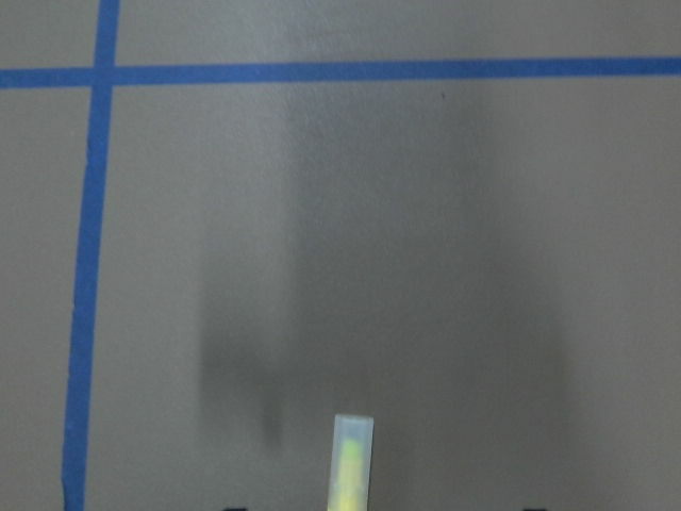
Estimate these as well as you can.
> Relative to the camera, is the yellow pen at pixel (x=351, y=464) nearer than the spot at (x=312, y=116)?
Yes.
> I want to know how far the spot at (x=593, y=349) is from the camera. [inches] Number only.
8.3
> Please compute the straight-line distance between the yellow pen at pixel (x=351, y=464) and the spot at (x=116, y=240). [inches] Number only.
5.5
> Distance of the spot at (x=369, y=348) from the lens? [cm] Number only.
21.1
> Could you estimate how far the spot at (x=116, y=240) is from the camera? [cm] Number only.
21.8
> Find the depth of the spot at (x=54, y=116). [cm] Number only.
22.8
